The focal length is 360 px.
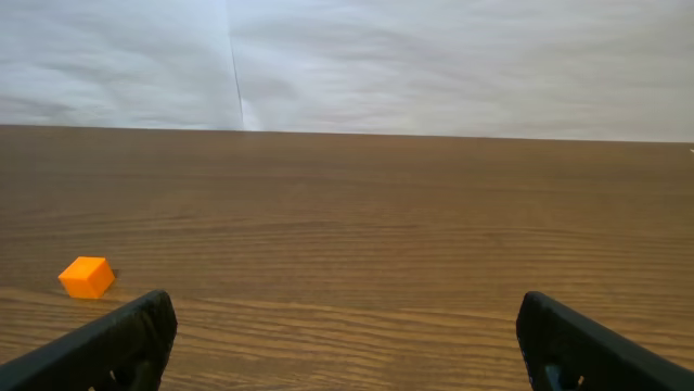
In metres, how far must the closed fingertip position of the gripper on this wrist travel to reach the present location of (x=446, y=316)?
0.23

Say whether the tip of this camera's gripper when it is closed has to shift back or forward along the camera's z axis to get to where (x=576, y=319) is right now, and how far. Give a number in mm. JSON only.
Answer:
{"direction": "back", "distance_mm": 21}

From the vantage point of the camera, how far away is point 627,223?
1.340ft

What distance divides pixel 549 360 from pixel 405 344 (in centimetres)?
21.0

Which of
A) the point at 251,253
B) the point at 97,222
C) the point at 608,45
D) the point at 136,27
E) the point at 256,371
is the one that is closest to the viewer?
the point at 256,371

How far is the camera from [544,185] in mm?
480

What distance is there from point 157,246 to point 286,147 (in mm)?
264

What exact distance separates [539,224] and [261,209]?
329mm

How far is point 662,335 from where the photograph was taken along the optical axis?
28.5cm

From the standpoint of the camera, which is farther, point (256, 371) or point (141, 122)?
point (141, 122)

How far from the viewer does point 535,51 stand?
0.53 meters

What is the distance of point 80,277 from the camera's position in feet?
1.01

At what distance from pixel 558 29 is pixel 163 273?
602 millimetres

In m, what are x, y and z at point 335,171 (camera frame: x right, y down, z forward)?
(-0.014, -0.041, 0.514)

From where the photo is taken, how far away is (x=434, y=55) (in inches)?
21.32

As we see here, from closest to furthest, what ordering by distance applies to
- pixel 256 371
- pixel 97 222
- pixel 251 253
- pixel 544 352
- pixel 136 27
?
1. pixel 544 352
2. pixel 256 371
3. pixel 251 253
4. pixel 97 222
5. pixel 136 27

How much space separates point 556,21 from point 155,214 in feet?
1.97

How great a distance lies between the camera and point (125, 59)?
1.923 feet

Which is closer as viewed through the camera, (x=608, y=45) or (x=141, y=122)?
(x=608, y=45)

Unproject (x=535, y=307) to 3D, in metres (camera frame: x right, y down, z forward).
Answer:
(0.047, 0.027, 0.088)

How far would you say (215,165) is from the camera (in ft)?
1.74

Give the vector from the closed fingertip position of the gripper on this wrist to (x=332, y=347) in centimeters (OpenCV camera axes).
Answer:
(-1.1, 8.5, 17.8)

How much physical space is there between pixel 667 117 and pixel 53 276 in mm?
858

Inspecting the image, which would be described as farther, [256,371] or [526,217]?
[526,217]

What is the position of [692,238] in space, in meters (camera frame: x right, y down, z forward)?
(0.379, 0.042, 0.386)

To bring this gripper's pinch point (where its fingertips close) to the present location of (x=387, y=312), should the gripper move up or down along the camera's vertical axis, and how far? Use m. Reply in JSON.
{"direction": "down", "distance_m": 0.066}

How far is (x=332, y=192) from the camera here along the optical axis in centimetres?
46.7
